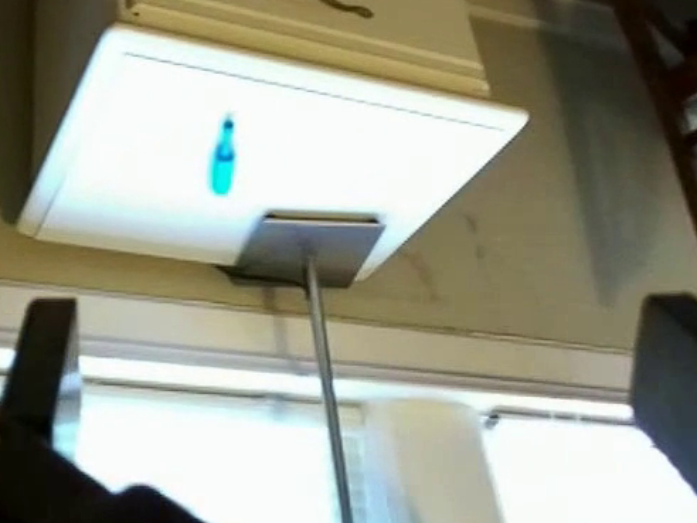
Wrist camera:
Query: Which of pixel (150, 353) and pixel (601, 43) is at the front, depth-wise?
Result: pixel (150, 353)
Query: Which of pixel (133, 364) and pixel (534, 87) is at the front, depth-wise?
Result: pixel (133, 364)
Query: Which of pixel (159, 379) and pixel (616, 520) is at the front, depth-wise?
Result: pixel (159, 379)
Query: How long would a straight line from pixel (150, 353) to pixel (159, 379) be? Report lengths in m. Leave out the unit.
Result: 0.04
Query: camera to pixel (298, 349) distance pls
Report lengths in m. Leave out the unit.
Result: 1.32
